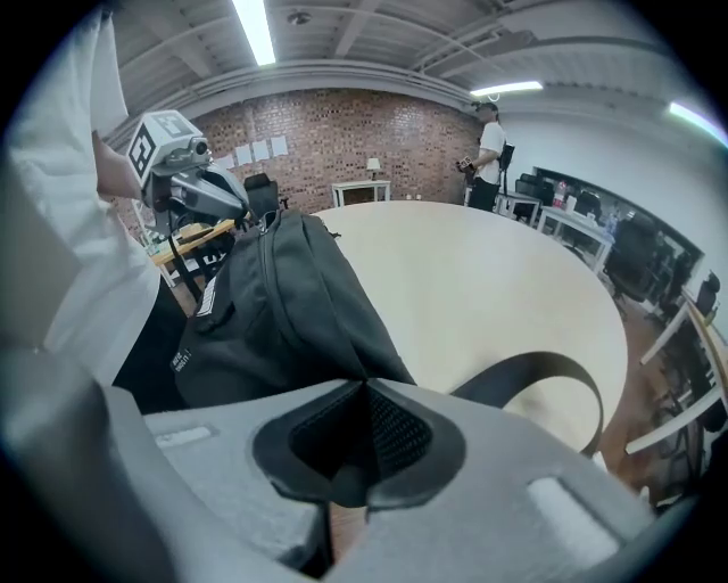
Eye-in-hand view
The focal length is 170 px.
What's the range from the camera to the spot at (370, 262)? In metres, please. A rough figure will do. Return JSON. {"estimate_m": 0.32}
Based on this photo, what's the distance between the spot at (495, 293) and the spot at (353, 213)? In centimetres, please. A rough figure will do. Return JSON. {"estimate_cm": 59}
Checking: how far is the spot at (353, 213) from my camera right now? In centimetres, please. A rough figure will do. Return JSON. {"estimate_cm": 65}
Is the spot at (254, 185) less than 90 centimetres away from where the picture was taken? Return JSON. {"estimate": false}
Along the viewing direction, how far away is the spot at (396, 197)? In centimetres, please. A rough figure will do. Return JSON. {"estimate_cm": 311}
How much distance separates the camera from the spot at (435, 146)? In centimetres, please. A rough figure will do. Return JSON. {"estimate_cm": 267}
